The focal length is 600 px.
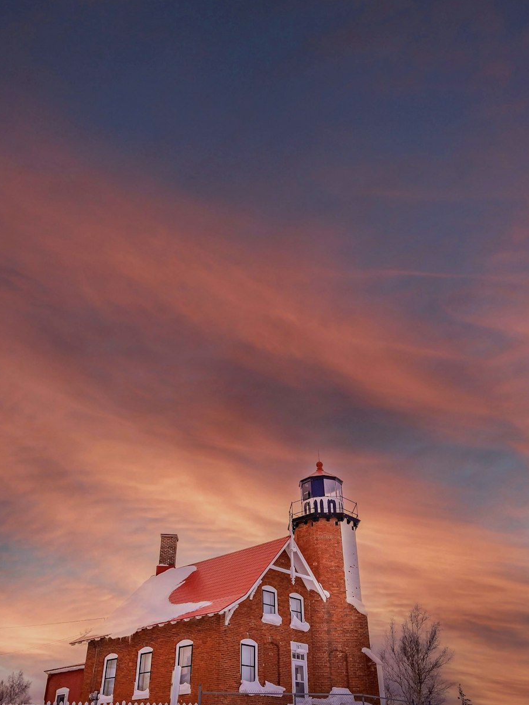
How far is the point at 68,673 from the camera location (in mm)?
35518

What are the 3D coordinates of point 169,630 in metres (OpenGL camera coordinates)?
(-4.60, -13.69, -29.10)

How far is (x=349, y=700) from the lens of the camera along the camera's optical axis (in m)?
30.1

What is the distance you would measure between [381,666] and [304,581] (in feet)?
19.6

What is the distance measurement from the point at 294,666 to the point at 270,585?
4.11 meters

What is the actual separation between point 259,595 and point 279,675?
3.79 m

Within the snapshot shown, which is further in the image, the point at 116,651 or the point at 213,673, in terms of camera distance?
the point at 116,651

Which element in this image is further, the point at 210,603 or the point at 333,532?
the point at 333,532

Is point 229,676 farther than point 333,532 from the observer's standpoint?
No

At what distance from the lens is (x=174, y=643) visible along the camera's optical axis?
28.6 metres

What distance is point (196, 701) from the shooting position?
1020 inches

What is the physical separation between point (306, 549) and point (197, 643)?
10036mm

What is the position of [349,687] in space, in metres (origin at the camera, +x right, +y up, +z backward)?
(4.44, -17.65, -31.22)

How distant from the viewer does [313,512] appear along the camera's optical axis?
3615 cm

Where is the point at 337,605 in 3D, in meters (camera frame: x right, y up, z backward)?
(4.07, -14.22, -33.20)

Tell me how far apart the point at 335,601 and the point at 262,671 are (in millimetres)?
6774

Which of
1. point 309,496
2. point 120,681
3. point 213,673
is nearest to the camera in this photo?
point 213,673

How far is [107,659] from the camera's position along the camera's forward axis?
1268 inches

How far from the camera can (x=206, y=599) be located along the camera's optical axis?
2996 cm

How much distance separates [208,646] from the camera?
26.8m

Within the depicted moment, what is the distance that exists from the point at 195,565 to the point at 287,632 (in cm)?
830

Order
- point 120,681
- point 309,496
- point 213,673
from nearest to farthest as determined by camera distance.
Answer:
point 213,673
point 120,681
point 309,496

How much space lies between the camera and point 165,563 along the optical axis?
38900mm
